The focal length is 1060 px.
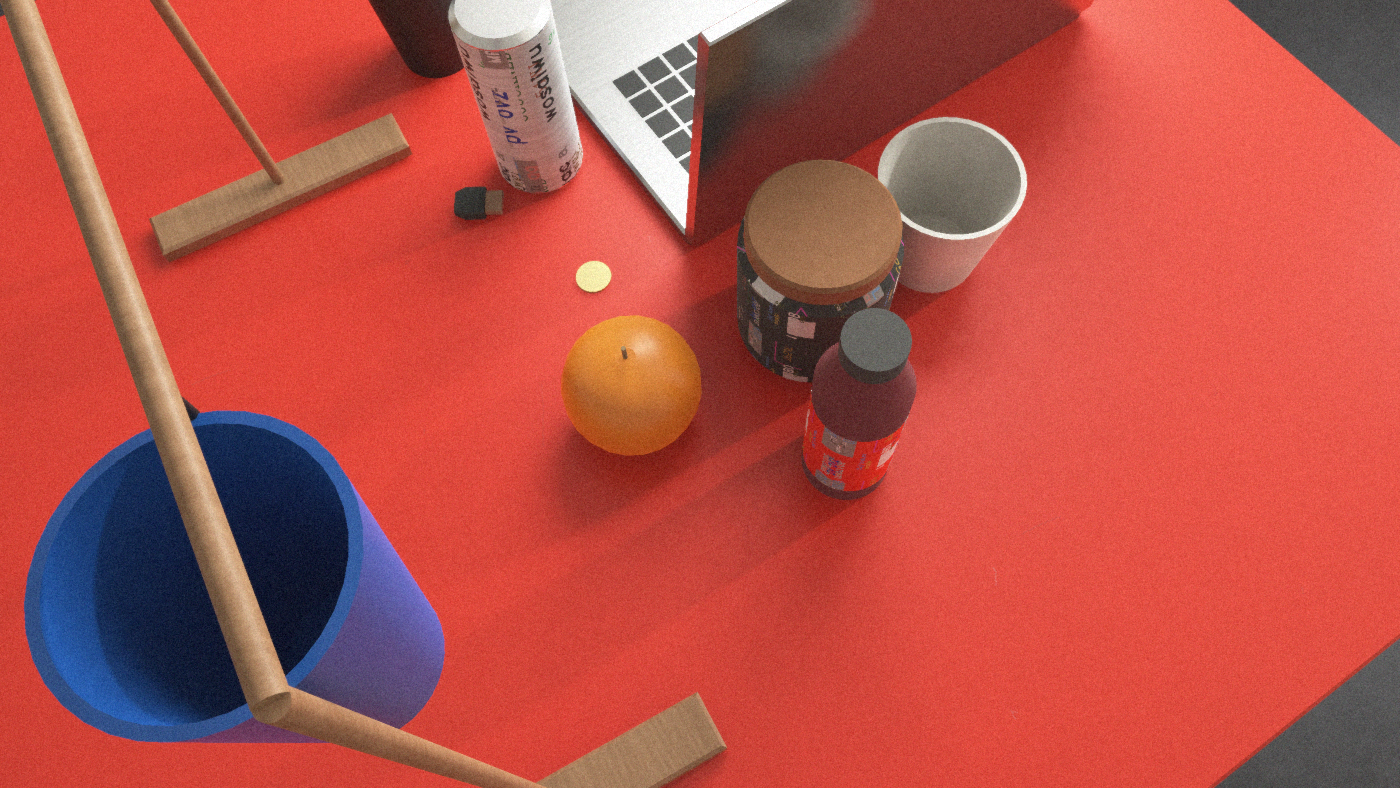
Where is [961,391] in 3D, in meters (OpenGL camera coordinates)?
(0.147, 0.001, -0.593)

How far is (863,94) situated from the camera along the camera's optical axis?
588 mm

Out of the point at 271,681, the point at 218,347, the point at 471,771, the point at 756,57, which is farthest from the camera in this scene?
the point at 218,347

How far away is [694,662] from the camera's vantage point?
53.8 centimetres

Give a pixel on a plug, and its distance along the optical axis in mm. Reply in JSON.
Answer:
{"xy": [478, 203], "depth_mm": 644}

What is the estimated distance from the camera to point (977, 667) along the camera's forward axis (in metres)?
0.53

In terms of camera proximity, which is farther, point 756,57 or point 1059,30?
point 1059,30

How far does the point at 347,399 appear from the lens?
1.981ft

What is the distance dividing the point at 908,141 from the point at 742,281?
12.7 centimetres

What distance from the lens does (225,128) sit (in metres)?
0.69

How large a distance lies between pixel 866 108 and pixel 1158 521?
0.913ft

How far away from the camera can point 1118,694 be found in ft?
1.72

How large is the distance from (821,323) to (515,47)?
0.686ft

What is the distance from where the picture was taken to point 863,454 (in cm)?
50.6

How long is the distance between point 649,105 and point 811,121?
13.2 centimetres

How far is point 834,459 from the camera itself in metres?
0.52

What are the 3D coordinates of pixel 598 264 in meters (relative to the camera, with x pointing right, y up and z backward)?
(-0.061, 0.077, -0.632)

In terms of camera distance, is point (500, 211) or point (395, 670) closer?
point (395, 670)
